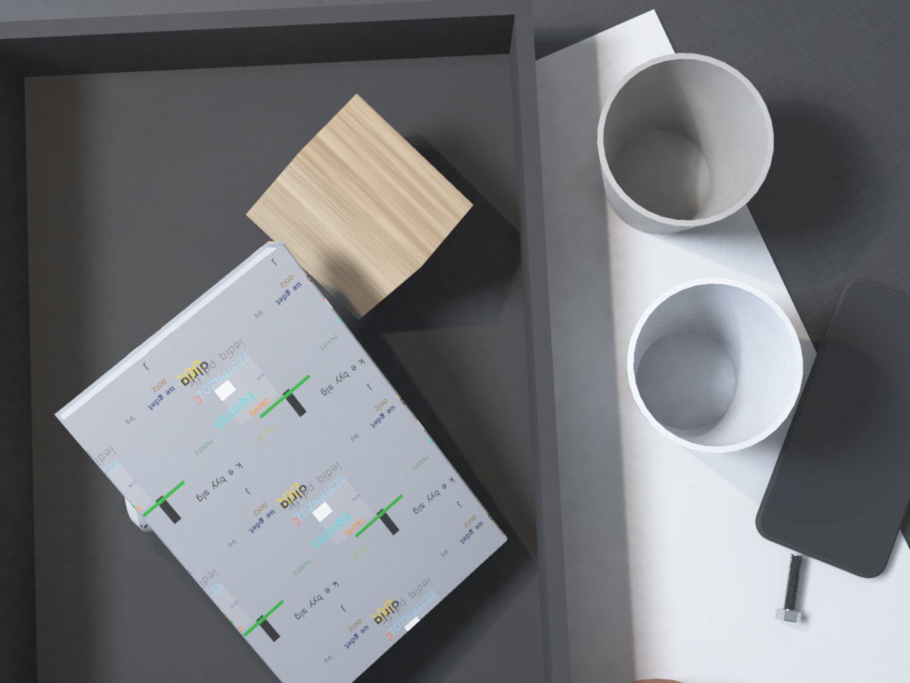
Can you estimate how far the cup at pixel <714, 365> is from the block at pixel <359, 208>, in cm? No need to be exact. About 23 centimetres apart.
Give me the range from the camera to the bolt at pixel <791, 593>. Answer in cm. No need to be exact. It's roughly 86 centimetres from the lens.
Please tell me the depth of the block at pixel <359, 208> as seen from the camera. Answer in cm. No need to be exact. 78 centimetres.
Find the depth of the cup at pixel <714, 365>. Answer in cm. No need to be exact. It's 87 centimetres away.
Is the distance from the camera to the point at <290, 423> greater than the distance to the point at <578, 144>? Yes or no? no
